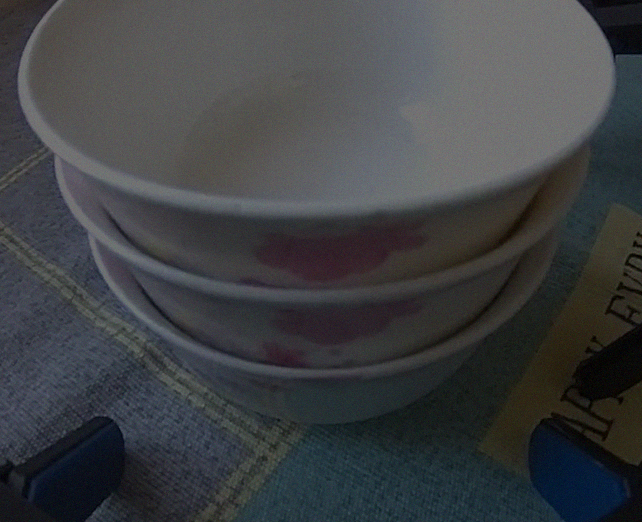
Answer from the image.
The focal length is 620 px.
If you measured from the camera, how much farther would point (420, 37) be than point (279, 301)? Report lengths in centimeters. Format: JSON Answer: {"value_cm": 6.3}
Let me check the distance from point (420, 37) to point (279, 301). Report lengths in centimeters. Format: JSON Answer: {"value_cm": 9.5}
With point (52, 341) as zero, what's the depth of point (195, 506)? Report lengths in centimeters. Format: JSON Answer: {"value_cm": -3.2}
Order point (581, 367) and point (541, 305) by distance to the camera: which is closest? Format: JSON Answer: {"value": "point (581, 367)"}
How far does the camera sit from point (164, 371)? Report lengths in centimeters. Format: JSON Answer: {"value_cm": 16.7}
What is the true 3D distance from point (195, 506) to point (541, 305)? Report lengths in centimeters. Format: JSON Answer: {"value_cm": 11.7}
